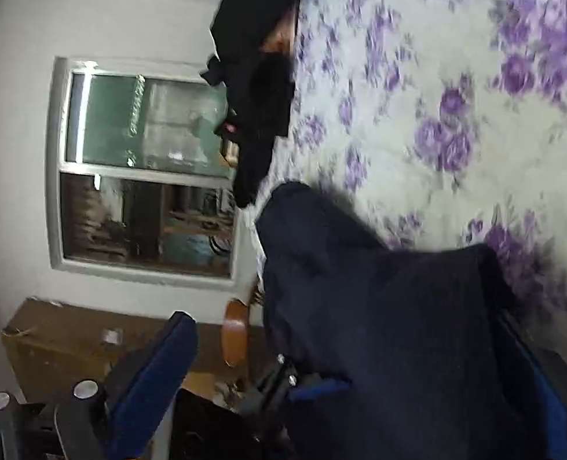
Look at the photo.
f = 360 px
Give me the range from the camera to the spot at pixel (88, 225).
approx. 1.930 m
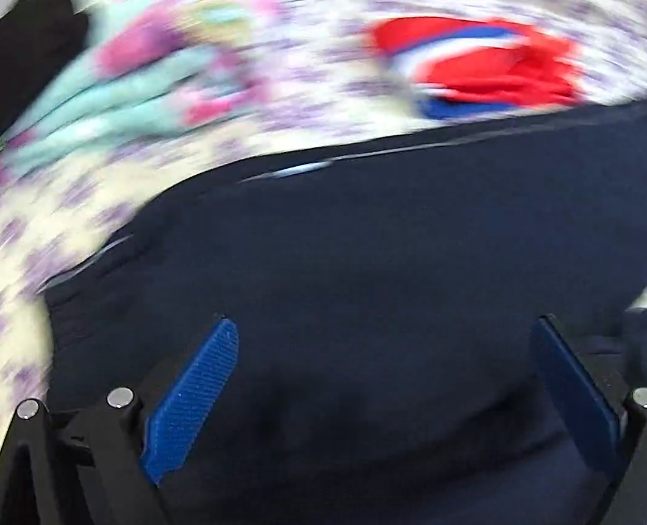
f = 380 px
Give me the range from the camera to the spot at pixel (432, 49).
approx. 0.339 m
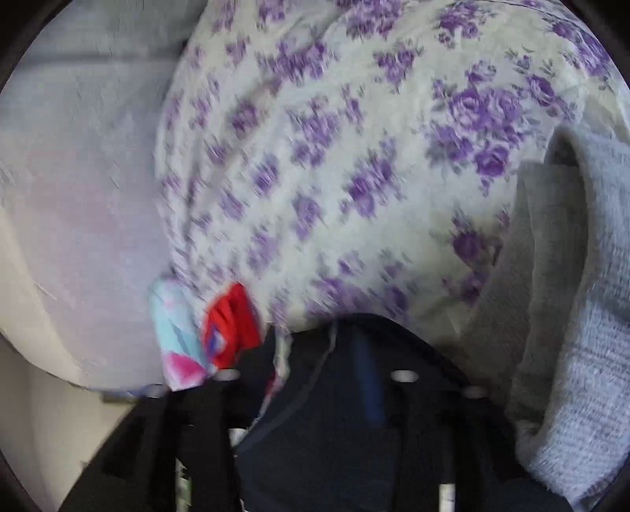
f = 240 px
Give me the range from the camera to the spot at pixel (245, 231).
approx. 0.331 m
